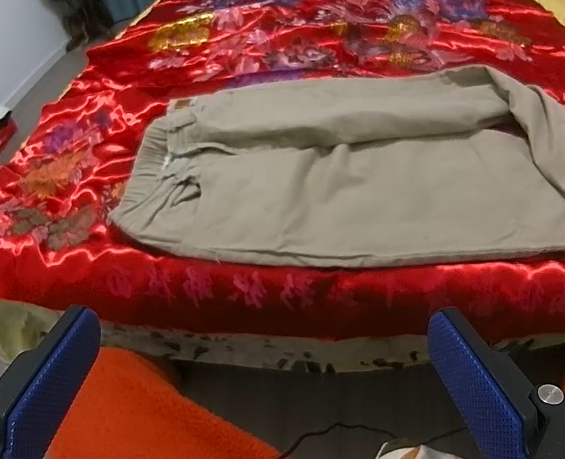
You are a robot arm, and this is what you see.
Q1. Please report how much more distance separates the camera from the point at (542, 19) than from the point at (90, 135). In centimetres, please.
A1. 16.4

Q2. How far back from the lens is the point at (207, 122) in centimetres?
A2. 50.9

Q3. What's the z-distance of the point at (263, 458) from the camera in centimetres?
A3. 25.8

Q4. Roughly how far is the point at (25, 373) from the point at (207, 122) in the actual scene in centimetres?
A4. 47.3

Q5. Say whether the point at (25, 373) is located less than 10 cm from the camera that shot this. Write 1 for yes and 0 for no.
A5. 1

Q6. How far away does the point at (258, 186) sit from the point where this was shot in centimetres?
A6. 43.7

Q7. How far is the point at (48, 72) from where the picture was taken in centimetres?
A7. 198.0

